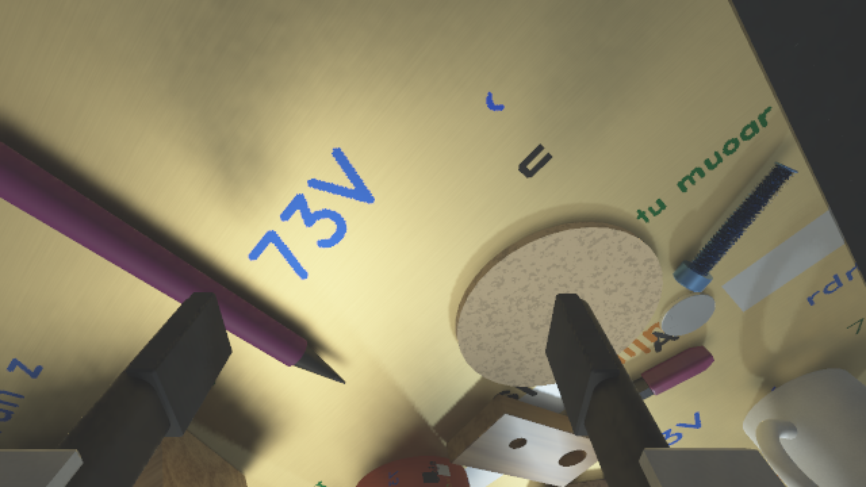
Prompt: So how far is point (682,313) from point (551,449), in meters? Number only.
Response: 0.10

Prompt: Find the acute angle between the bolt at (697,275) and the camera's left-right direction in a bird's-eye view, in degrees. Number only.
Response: 68

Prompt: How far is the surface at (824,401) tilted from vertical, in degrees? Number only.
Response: 0

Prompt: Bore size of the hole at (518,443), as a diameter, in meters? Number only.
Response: 0.01

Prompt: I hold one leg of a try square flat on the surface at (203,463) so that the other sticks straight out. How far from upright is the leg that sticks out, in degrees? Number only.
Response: 66

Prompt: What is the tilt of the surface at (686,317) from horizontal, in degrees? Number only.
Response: 0

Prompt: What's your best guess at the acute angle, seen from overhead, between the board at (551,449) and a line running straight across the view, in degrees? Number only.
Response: 35

